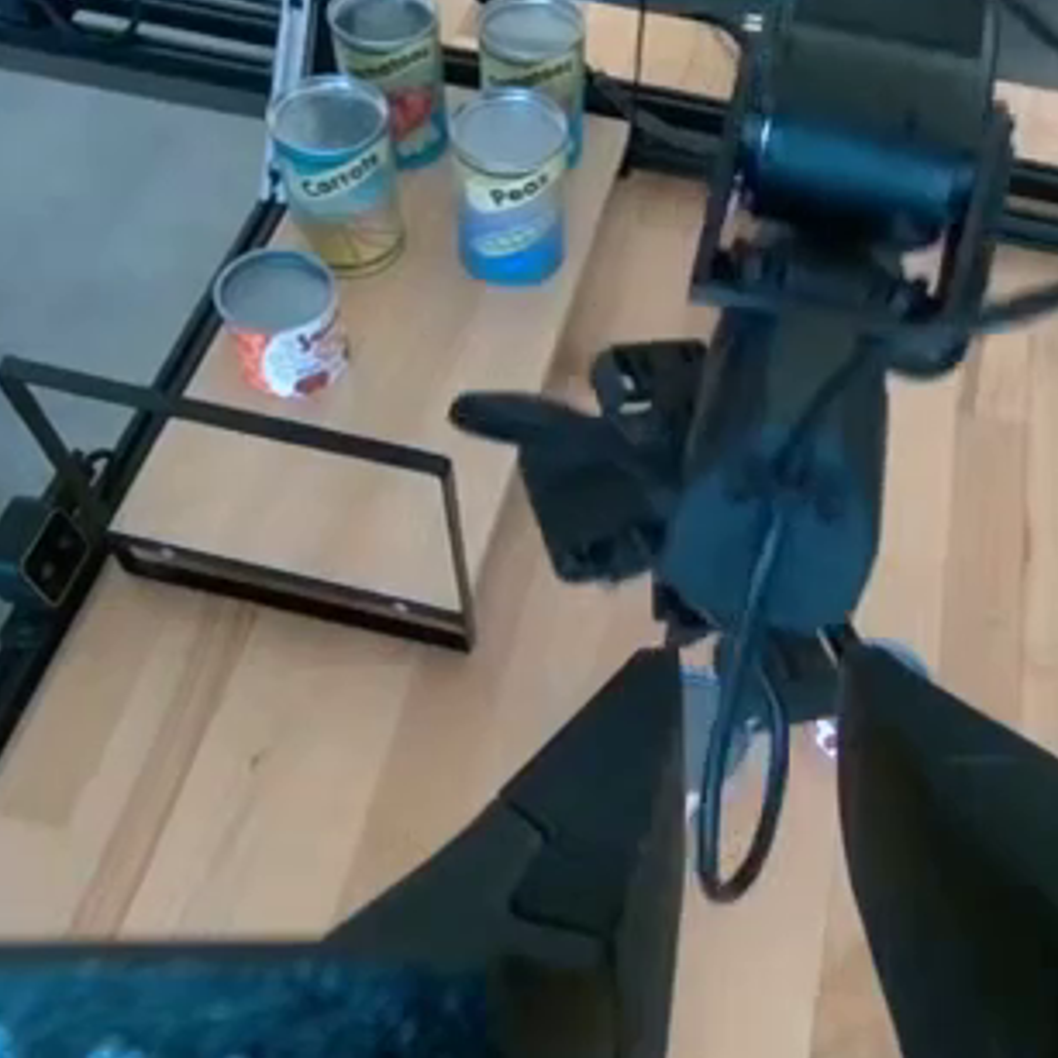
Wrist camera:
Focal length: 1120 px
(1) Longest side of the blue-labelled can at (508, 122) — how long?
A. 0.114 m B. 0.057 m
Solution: A
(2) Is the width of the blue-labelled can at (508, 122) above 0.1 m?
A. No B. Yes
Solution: A
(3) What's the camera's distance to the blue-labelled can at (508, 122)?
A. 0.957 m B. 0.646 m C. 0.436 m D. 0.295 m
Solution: B
